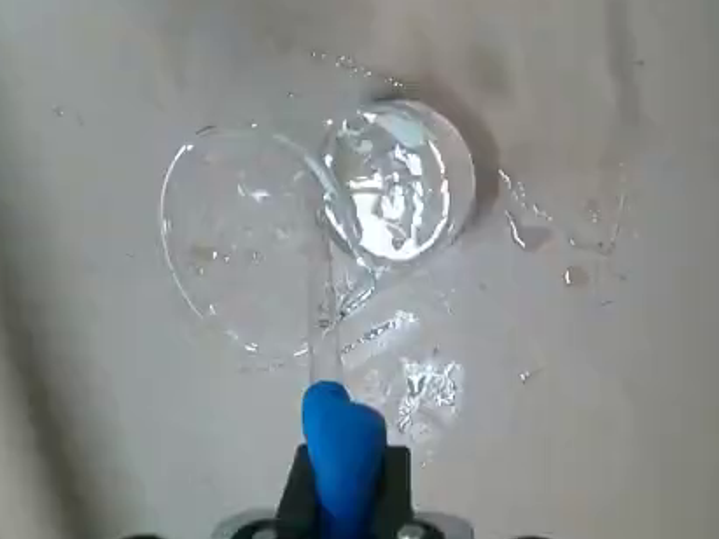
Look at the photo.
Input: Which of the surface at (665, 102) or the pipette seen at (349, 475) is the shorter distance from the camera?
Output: pipette seen at (349, 475)
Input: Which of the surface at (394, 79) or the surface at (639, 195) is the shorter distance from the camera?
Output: surface at (639, 195)
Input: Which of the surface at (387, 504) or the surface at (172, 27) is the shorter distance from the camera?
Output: surface at (387, 504)
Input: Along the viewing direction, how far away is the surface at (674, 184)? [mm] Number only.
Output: 282
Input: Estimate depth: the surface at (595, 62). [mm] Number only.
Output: 284
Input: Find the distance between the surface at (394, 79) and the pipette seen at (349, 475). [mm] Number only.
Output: 245
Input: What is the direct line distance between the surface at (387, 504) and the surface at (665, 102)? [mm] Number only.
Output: 225
